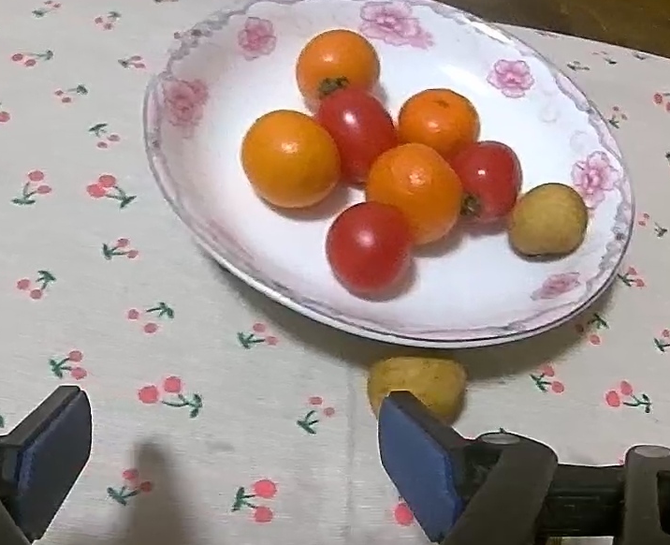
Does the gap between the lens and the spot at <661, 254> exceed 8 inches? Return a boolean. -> True
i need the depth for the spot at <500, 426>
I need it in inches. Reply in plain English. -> The spot at <500, 426> lies at roughly 8.7 inches from the camera.
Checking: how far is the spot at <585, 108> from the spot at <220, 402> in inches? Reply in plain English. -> The spot at <585, 108> and the spot at <220, 402> are 7.5 inches apart.
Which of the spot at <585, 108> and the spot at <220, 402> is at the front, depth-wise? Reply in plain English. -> Comparing the spot at <585, 108> and the spot at <220, 402>, the smaller distance from the camera belongs to the spot at <220, 402>.
